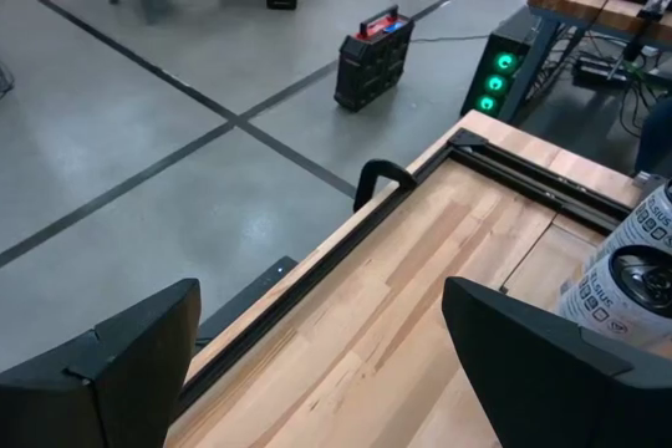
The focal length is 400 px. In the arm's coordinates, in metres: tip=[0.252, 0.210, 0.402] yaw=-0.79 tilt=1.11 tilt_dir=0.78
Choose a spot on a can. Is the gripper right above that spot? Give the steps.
Can: pixel (625, 303)
Spot straight below the gripper: below the image
Gap right in the image: about 0.195 m
Gap up in the image: about 0.073 m
Image right, in the arm's axes = (cos(yaw), sin(yaw)) = (cos(-0.79), sin(-0.79)) = (0.704, -0.710)
Image up, in the arm's axes = (-sin(yaw), cos(yaw)) = (0.710, 0.704)
Move = gap right * image right + gap up * image up = 0.195 * (0.704, -0.710) + 0.073 * (0.710, 0.704) = (0.189, -0.087) m
Target = tip + move = (0.252, 0.210) + (0.189, -0.087) = (0.441, 0.123) m
Length of the move = sqrt(0.189^2 + (-0.087)^2) = 0.208 m
Lined up (within 0.02 m)? 0.208 >= 0.02, so no
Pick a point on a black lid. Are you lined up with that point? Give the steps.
Black lid: pixel (647, 271)
Spot straight below the gripper: below the image
Gap right in the image: about 0.216 m
Gap up in the image: about 0.092 m
Image right, in the arm's axes = (cos(yaw), sin(yaw)) = (cos(-0.79), sin(-0.79)) = (0.704, -0.710)
Image up, in the arm's axes = (-sin(yaw), cos(yaw)) = (0.710, 0.704)
Move = gap right * image right + gap up * image up = 0.216 * (0.704, -0.710) + 0.092 * (0.710, 0.704) = (0.217, -0.089) m
Target = tip + move = (0.252, 0.210) + (0.217, -0.089) = (0.469, 0.121) m
Length of the move = sqrt(0.217^2 + (-0.089)^2) = 0.235 m
Lined up (within 0.02 m)? 0.235 >= 0.02, so no
